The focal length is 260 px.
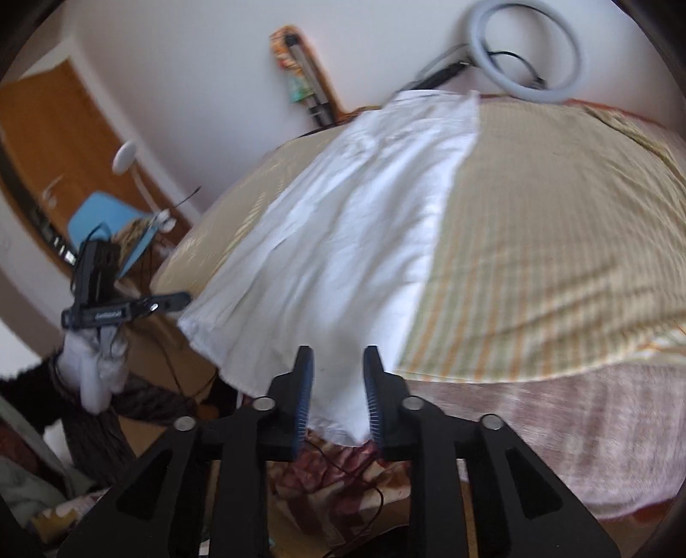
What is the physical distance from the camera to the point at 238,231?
395 mm

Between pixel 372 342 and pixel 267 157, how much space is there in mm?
738

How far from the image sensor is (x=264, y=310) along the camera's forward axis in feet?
0.746

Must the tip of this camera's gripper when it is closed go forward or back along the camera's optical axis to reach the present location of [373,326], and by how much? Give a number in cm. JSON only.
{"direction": "forward", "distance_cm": 4.3}

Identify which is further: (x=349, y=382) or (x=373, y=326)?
(x=373, y=326)

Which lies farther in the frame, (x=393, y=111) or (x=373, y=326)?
(x=393, y=111)

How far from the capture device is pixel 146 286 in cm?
97.8

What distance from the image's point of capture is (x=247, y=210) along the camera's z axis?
45.2 cm

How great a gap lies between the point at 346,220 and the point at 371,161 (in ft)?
0.392

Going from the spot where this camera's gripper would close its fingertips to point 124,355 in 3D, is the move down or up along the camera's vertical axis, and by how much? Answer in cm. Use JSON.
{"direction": "down", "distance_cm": 5.3}

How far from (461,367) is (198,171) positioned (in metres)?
1.520

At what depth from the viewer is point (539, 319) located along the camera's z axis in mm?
118

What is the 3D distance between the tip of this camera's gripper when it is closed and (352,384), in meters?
0.031

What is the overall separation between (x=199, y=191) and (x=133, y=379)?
1302mm

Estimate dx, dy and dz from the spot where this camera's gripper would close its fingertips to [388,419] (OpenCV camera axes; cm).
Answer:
(1.5, 0.5, -5.6)

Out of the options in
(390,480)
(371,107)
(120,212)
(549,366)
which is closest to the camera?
(549,366)

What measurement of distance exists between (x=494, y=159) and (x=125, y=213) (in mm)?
1358

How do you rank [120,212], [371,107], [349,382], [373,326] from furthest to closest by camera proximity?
[120,212] → [371,107] → [373,326] → [349,382]

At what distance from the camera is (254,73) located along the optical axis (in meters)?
0.598

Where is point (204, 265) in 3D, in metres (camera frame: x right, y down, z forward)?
(-0.214, -0.032, 0.387)

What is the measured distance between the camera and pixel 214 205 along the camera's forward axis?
661 millimetres

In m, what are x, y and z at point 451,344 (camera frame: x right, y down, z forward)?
(0.066, 0.034, 0.139)

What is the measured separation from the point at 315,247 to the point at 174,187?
1717 millimetres

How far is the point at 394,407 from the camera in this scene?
0.257 ft

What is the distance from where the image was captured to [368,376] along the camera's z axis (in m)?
0.098

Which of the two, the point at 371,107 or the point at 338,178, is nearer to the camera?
the point at 338,178

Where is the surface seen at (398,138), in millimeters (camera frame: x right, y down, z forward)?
(85, -203, 318)
